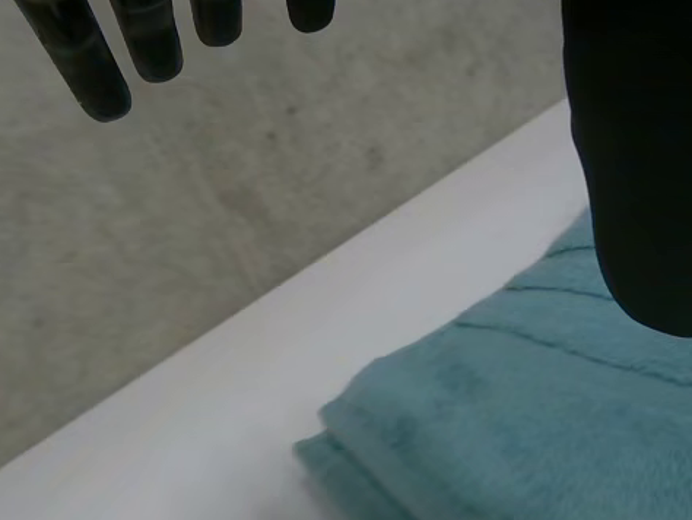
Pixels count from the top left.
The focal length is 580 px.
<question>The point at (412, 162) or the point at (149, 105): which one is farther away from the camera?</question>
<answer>When the point at (412, 162) and the point at (149, 105) are compared by camera distance, the farther is the point at (412, 162).</answer>
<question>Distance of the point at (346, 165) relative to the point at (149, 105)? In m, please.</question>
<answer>The segment joining the point at (149, 105) and the point at (346, 165) has a length of 0.24 m.</answer>
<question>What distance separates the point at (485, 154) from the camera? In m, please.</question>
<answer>From the viewpoint of this photo, the point at (485, 154) is 0.79 m away.</answer>
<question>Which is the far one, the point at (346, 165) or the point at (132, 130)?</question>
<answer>Of the point at (346, 165) and the point at (132, 130), the more remote from the camera is the point at (346, 165).</answer>
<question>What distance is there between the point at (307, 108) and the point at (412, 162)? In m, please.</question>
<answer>distance from the point at (307, 108) to the point at (412, 162) is roughly 0.16 m</answer>
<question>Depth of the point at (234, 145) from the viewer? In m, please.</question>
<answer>Measured from the camera, the point at (234, 145) is 0.63 m away.</answer>
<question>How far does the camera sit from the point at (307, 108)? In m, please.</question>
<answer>Seen from the camera, the point at (307, 108) lies at a depth of 0.67 m.</answer>
